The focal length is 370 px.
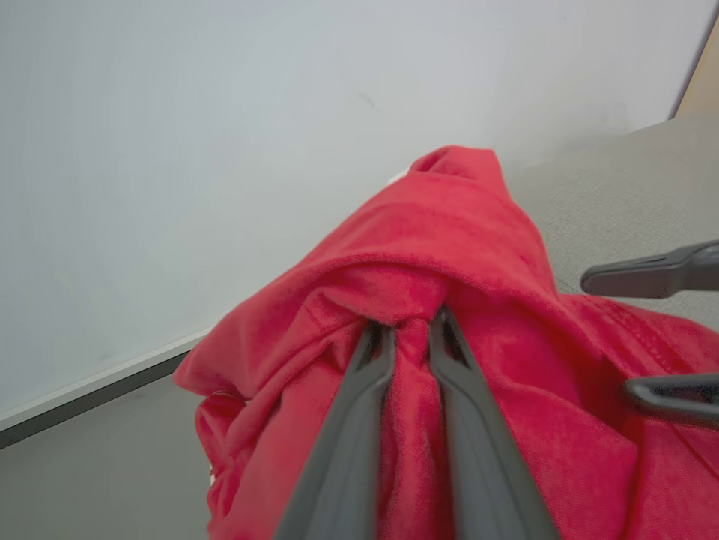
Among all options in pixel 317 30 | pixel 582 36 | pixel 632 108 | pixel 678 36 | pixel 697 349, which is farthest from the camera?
pixel 632 108

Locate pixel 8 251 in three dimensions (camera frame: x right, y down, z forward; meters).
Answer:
(-0.478, -0.025, 0.536)

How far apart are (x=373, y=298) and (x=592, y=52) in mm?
1168

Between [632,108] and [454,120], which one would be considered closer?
[454,120]

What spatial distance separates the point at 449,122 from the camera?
80.4 centimetres

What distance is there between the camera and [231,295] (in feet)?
2.475

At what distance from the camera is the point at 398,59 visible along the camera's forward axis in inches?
26.37

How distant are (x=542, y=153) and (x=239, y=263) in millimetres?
880

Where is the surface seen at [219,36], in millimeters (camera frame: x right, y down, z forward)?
(-190, -320, 529)

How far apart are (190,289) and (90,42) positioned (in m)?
0.388

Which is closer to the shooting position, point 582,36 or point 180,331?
point 180,331

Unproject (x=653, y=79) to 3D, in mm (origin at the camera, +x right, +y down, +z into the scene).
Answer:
(990, -651, 1120)

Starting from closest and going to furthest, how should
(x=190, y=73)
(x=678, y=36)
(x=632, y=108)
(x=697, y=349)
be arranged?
(x=697, y=349) < (x=190, y=73) < (x=678, y=36) < (x=632, y=108)

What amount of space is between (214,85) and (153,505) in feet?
2.107

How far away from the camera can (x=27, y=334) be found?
60.2 cm

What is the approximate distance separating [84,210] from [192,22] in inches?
11.80

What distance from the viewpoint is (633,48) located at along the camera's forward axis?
982 millimetres

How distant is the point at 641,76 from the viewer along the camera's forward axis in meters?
1.075

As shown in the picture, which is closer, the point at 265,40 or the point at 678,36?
the point at 265,40

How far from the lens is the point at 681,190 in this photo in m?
0.527

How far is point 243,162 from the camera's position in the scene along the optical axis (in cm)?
63.4

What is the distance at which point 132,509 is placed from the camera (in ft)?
1.888

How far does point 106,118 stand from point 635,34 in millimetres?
1285
